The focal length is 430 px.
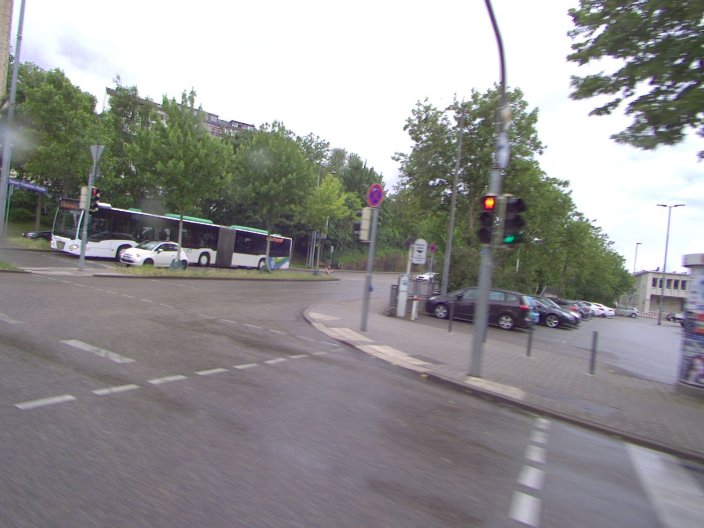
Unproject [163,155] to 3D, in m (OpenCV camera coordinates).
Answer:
(-8.97, -4.94, 20.21)

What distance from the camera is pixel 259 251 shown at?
33.7 m

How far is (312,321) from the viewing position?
38.8 ft

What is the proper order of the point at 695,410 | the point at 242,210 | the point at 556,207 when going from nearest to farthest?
the point at 695,410, the point at 556,207, the point at 242,210

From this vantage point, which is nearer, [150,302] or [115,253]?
[150,302]

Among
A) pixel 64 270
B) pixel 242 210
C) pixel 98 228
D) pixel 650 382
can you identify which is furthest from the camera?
pixel 242 210

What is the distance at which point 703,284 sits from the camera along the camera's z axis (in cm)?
923

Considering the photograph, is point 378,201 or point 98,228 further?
point 98,228

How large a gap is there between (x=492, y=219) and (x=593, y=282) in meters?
57.9

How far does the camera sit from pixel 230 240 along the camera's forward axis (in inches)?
1197

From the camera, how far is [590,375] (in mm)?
10419

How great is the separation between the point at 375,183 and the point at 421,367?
17.0 ft

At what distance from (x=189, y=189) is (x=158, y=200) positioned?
24.7 m

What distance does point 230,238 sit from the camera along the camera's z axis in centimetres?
3039

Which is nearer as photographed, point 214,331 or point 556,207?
point 214,331

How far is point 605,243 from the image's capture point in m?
56.9

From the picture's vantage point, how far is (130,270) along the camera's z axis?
1808 centimetres

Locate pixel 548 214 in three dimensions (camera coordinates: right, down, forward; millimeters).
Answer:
(13610, -3244, 31172)

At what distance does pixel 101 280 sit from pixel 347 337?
32.7 feet

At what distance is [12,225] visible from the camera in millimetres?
34376

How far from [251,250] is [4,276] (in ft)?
68.3

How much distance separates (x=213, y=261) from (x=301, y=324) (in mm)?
19611

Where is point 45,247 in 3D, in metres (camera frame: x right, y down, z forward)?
(-16.64, -0.84, 22.59)
